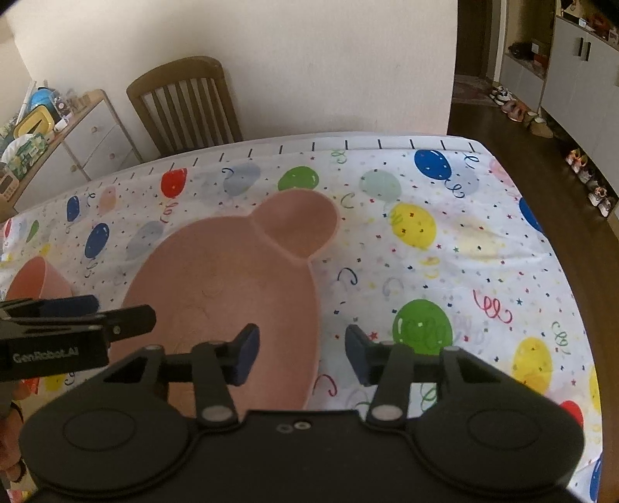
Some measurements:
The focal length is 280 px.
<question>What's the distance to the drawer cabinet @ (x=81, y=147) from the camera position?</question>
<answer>Roughly 71.1 centimetres</answer>
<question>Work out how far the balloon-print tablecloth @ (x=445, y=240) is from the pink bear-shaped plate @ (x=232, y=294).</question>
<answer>Roughly 17.9 centimetres</answer>
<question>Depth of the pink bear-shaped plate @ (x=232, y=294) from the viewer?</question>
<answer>Roughly 22.0 centimetres</answer>
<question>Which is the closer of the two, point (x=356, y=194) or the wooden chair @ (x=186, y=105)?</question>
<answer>Point (x=356, y=194)</answer>
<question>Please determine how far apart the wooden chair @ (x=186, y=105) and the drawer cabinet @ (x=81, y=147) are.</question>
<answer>Roughly 41.0 centimetres</answer>
